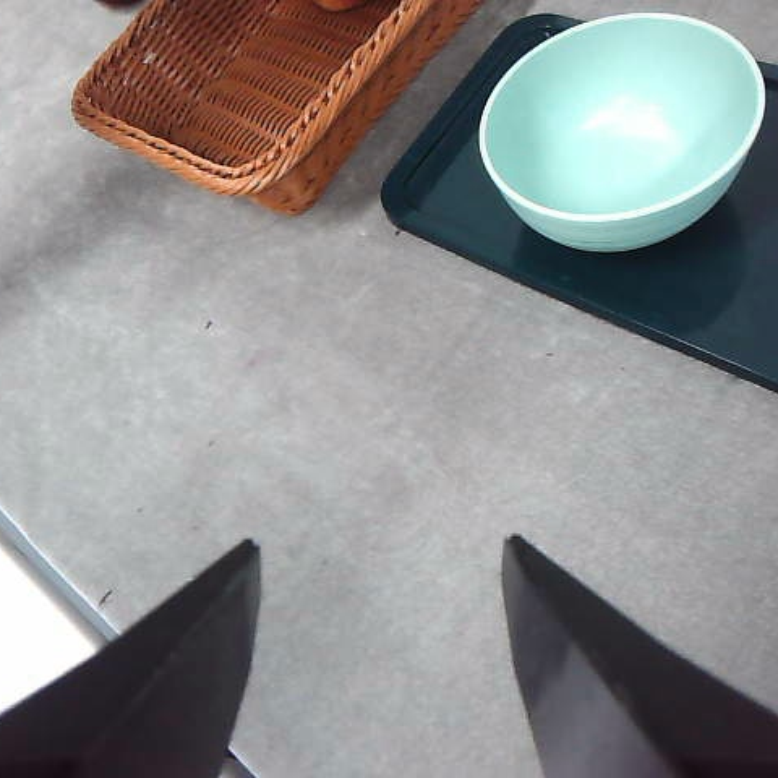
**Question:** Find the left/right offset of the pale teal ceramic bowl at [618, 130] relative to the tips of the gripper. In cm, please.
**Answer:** right 12.4 centimeters

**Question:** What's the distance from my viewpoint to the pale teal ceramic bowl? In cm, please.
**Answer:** 37.9 centimeters

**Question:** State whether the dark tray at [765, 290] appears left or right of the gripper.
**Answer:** right

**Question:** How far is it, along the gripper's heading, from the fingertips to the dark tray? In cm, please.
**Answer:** 21.4 centimeters

